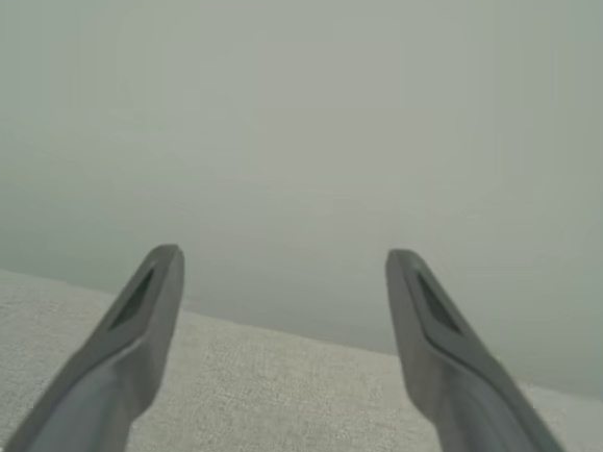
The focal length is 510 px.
* **the spot at (x=303, y=224) distance from lens (cm):** 58.8
* **pale wall pixel:** (x=330, y=49)
